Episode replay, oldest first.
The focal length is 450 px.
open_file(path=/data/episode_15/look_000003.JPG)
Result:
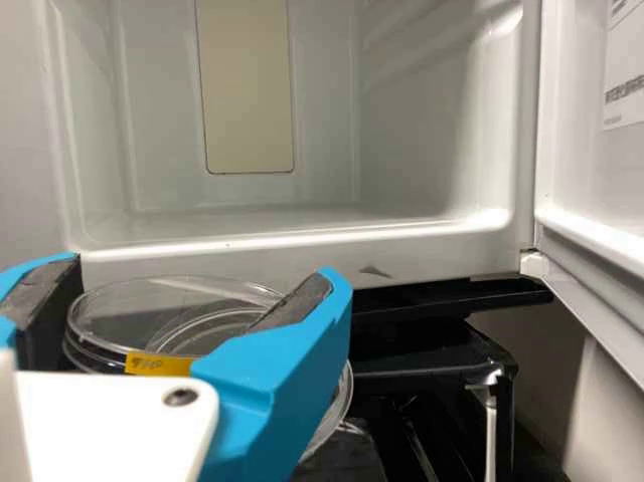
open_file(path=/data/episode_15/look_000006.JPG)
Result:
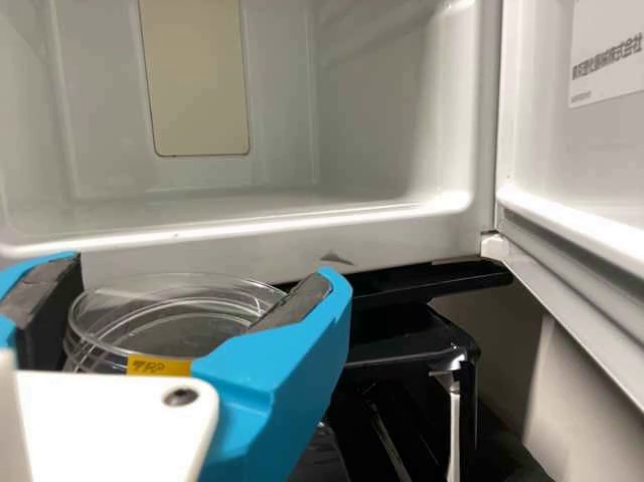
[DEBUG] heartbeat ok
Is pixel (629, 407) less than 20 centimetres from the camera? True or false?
false
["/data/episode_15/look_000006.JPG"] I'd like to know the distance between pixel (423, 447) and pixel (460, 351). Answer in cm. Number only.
12.4
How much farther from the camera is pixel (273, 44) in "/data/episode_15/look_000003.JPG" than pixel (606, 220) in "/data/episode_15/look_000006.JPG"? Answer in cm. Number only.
36.8
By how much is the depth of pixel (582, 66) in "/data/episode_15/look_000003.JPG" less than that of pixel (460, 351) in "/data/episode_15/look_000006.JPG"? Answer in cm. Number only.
4.5
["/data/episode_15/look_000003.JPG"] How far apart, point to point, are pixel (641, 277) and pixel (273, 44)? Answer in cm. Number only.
47.0
